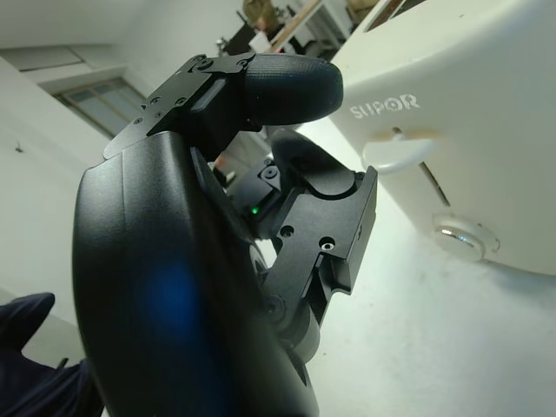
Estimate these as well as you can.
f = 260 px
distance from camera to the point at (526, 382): 12.5 cm
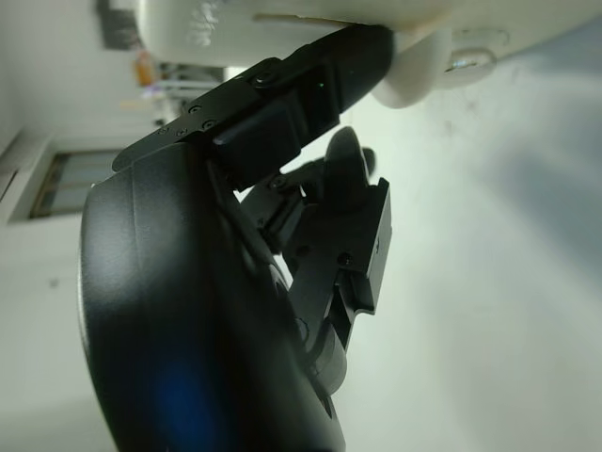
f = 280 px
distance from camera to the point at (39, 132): 288.7 cm
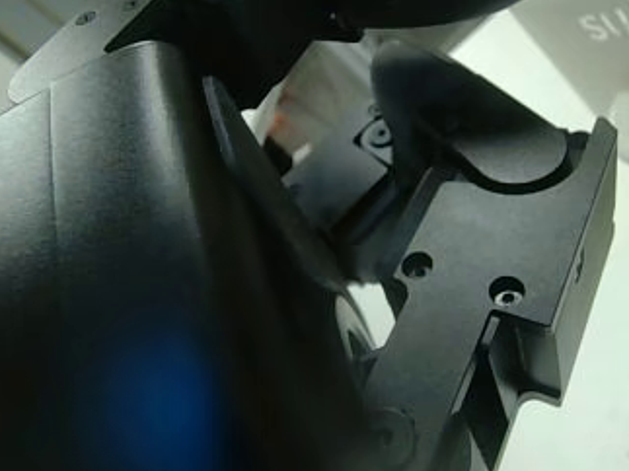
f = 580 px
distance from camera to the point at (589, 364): 24.3 cm
